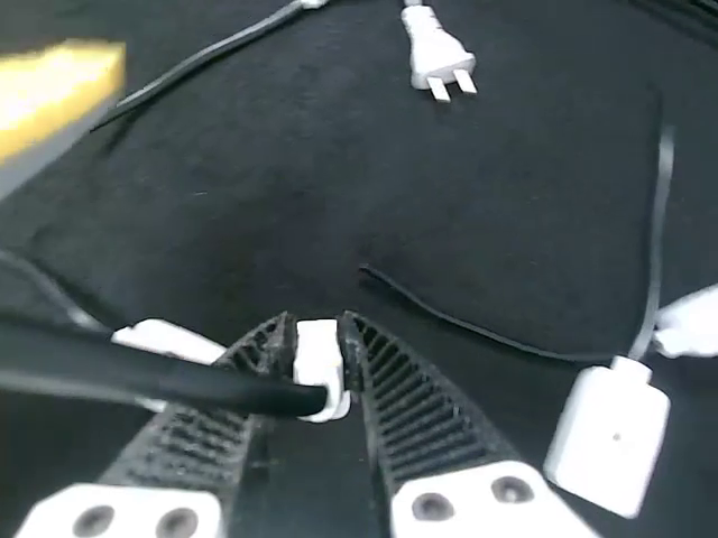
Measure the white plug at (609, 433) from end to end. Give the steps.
True size ~ 5.6 cm
Edges: (587, 499), (635, 361)
Size in pixels = sqrt((635 - 587)**2 + (499 - 361)**2) = 146 px
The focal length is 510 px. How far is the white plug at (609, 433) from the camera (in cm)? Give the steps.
Depth = focal length * true size / size in pixels = 510 * 5.6 / 146 = 19.6 cm
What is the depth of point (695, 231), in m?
0.23
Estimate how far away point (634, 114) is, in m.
0.24
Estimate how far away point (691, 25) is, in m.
0.25
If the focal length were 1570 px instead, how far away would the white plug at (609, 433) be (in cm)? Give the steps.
Depth = focal length * true size / size in pixels = 1570 * 5.6 / 146 = 60.2 cm
